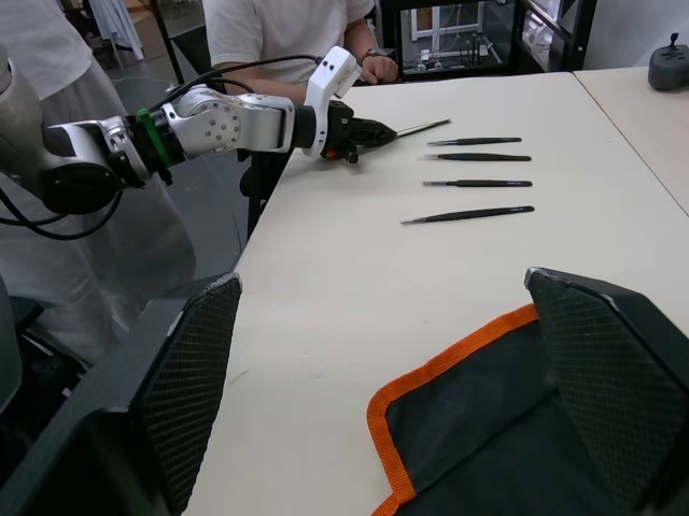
Point to a person, then give the depth in m.

(290, 33), 0.886 m

How distant is pixel (354, 409) from pixel (225, 145)?

Straight-line distance, pixel (225, 145) to pixel (354, 409): 0.305 m.

